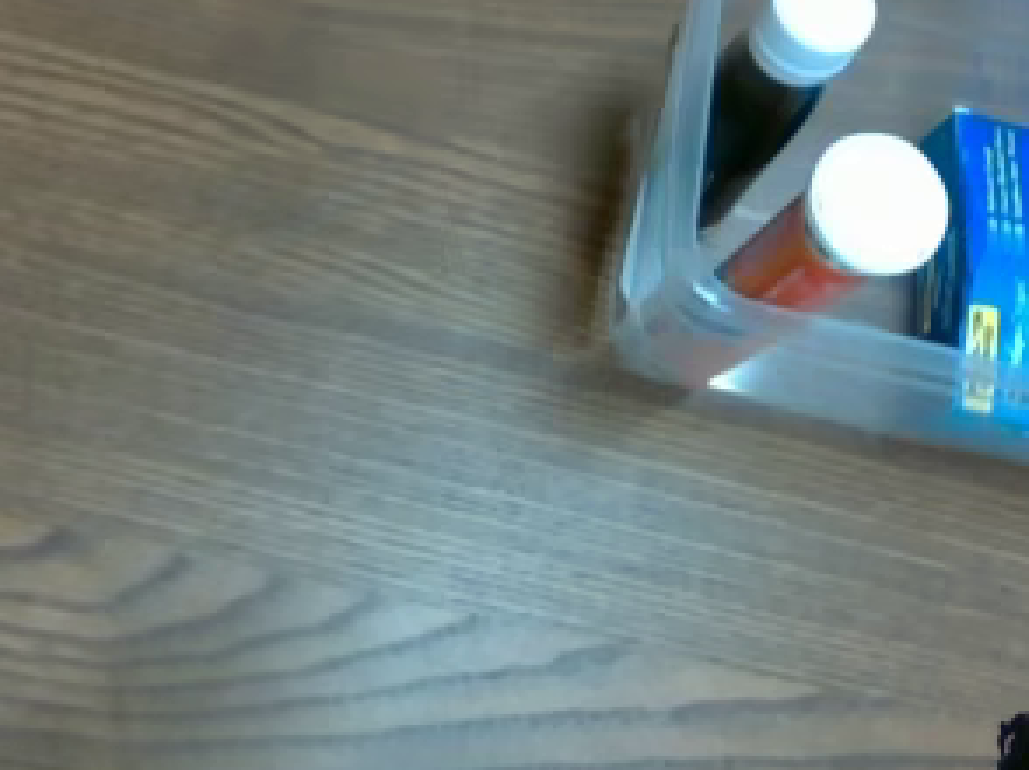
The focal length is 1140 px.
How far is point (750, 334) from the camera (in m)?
0.309
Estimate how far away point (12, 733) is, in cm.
33.3
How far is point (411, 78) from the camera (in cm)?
41.3
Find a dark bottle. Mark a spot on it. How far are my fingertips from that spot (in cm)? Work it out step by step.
Where the fingertips would meet: pixel (433, 751), depth ≈ 9.5 cm
Dark bottle: pixel (803, 43), depth ≈ 30.4 cm
Ahead = object depth − fingertip depth = 30.4 − 9.5 = 20.9 cm
Right of the fingertips ≈ 9.7 cm
Down from the fingertips ≈ -11.6 cm
Total distance = √(ahead² + right² + down²) = √(20.9² + 9.7² + (-11.6)²) = 25.8 cm
